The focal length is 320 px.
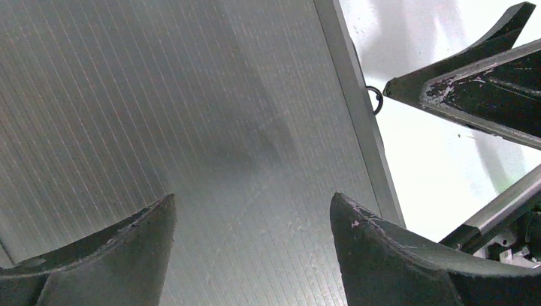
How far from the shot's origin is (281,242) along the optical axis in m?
0.170

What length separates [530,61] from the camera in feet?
0.573

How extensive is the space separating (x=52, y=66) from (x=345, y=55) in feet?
0.450

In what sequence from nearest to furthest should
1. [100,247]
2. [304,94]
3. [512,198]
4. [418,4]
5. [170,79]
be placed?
[100,247]
[170,79]
[304,94]
[418,4]
[512,198]

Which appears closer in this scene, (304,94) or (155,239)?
(155,239)

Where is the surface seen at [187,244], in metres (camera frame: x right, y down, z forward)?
(-0.040, 0.044, 0.153)

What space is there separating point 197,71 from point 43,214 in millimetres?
90

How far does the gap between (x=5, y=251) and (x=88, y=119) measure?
6.4 centimetres

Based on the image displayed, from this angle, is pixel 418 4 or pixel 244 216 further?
pixel 418 4

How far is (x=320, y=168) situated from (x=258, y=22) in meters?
0.080

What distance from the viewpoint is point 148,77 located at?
0.462ft

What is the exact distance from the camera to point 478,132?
350 millimetres

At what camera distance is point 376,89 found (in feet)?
0.981

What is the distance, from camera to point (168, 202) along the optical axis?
138 mm

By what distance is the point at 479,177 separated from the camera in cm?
35.6

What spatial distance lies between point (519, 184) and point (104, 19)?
43.8 centimetres

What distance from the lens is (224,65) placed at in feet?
0.499

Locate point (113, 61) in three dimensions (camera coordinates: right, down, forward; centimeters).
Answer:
(-6.7, -3.9, 13.5)

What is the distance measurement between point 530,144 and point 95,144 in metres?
0.217

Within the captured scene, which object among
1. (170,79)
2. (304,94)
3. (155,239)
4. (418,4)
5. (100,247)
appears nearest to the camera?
(100,247)

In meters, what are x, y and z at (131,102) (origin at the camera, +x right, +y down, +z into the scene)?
(-0.061, -0.022, 0.139)

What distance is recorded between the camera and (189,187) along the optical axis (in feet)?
0.495

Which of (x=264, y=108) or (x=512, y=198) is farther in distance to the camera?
(x=512, y=198)
